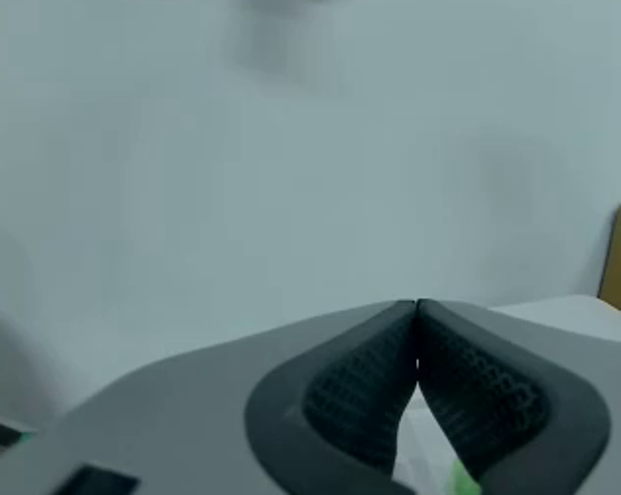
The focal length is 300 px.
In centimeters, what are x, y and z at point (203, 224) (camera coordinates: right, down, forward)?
(-16.2, -2.9, 47.3)

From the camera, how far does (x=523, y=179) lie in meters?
0.445

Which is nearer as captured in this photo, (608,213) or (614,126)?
(614,126)

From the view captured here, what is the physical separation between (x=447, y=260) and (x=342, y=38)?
41.5 centimetres

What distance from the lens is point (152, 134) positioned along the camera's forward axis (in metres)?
0.432

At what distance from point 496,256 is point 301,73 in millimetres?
474

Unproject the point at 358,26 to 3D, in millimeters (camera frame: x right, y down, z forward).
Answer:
(52, -331, 369)

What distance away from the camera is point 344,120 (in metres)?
0.419

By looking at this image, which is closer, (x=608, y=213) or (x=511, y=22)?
(x=511, y=22)

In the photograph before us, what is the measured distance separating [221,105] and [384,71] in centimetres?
25.1

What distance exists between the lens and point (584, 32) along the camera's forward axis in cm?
33.0

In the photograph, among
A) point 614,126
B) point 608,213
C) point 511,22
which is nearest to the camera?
point 511,22

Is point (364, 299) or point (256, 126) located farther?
point (364, 299)

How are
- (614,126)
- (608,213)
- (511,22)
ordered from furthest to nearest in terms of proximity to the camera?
(608,213) → (614,126) → (511,22)

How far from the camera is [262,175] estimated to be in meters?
0.448

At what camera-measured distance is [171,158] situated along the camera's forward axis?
0.442 metres

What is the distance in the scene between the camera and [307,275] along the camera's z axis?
1.636 ft

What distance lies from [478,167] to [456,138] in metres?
0.069

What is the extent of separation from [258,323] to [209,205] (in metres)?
0.203

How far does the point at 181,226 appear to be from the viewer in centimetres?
47.5

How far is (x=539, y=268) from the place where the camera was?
20.06 inches

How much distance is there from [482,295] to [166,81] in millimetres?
653

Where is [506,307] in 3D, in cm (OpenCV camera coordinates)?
(38.0, 14.6, 53.1)
